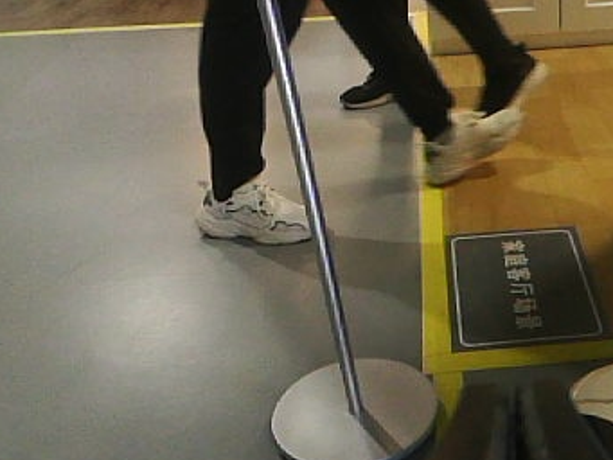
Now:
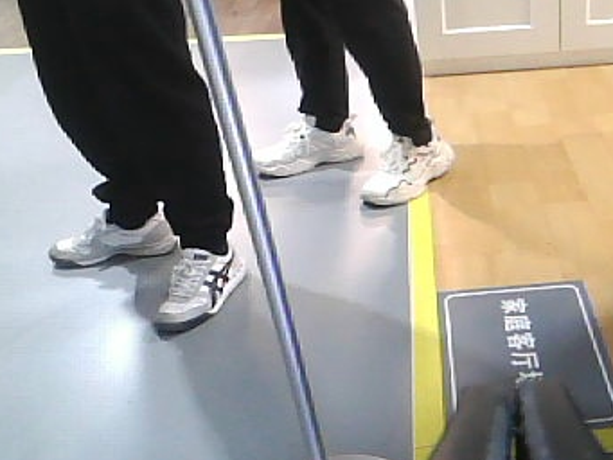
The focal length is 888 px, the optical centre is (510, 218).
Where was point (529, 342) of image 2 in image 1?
[526, 275]
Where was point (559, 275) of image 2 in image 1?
[554, 222]
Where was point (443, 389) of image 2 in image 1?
[449, 312]
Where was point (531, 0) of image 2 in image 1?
out of view
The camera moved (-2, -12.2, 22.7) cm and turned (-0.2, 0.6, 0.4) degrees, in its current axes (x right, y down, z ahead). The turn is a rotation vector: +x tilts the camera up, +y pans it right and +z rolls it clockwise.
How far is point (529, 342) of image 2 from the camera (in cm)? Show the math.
Same point in image 1: (526, 275)
Lens distortion: small
Corrected for the turn = (526, 275) rotated by (0.2, -0.6, -0.4) degrees = (517, 272)
Parallax in y = 272 − 342 = -70 px
Pixels from centre = 272 − 218 = 54 px
Depth = (focal length × move down − pixels from centre × move ahead) / parallax = (888 × (-12.2) − 54 × 22.7) / (-70) = (-10833.6 − 1225.8) / (-70) = -12059.4 / (-70) = 172.3 cm
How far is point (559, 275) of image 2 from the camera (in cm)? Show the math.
Same point in image 1: (554, 222)
Lens distortion: small
Corrected for the turn = (554, 222) rotated by (0.2, -0.6, -0.4) degrees = (545, 219)
Parallax in y = 219 − 275 = -56 px
Pixels from centre = 219 − 218 = 1 px
Depth = (focal length × move down − pixels from centre × move ahead) / parallax = (888 × (-12.2) − 1 × 22.7) / (-56) = (-10833.6 − 22.7) / (-56) = -10856.3 / (-56) = 193.9 cm
